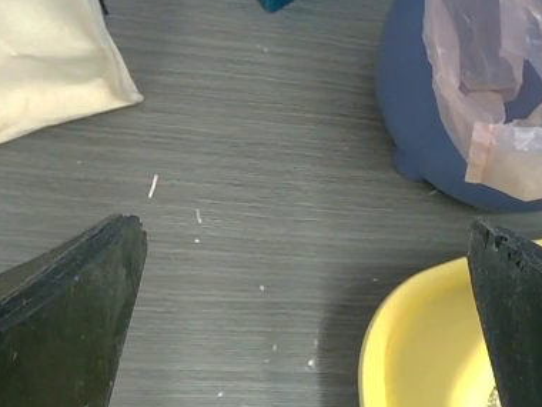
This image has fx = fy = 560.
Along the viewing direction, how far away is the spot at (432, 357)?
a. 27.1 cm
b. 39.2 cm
a
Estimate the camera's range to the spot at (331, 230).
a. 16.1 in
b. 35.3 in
a
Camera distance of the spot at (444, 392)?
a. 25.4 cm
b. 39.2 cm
a
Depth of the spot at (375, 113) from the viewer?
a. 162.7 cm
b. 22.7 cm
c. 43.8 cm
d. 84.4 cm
c
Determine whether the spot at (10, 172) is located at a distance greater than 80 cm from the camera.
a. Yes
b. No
b
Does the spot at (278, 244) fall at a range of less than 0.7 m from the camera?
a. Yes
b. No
a
